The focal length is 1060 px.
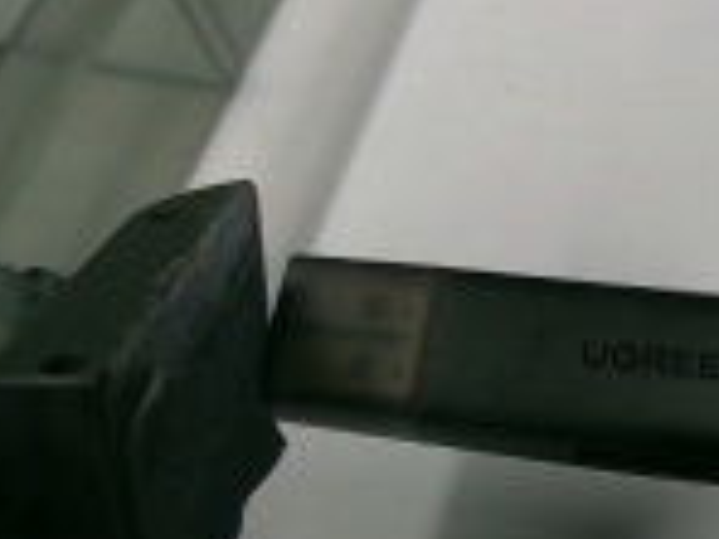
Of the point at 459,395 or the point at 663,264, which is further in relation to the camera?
the point at 663,264

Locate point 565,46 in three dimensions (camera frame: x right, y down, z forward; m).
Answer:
(0.031, -0.033, 0.154)

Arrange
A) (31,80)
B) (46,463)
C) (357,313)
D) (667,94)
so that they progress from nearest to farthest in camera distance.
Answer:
(46,463) < (357,313) < (31,80) < (667,94)

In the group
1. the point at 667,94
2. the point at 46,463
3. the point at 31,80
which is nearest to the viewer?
the point at 46,463

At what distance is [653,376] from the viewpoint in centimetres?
8.8

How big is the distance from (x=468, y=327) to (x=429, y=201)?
0.177ft

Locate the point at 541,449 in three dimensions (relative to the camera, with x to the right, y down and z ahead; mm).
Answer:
(16, 16, 90)

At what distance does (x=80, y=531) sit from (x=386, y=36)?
4.14 inches

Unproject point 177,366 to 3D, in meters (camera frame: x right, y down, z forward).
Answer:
(-0.013, 0.007, 0.083)

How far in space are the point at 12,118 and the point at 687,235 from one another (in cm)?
8.1

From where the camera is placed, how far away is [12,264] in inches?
4.81

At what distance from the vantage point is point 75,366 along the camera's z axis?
0.077 metres

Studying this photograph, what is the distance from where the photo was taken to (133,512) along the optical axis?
2.99 inches

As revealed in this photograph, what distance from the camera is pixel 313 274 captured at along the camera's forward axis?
10.2 centimetres

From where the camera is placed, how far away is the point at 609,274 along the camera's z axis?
13.4cm

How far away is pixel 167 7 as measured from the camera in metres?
0.142

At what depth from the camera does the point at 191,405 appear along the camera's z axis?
0.086 meters

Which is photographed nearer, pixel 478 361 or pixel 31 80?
pixel 478 361

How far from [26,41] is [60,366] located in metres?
0.055

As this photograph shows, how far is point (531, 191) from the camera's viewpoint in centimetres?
14.3

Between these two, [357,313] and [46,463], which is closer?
[46,463]

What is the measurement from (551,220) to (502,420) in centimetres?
5.5

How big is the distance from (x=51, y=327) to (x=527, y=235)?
0.074 metres
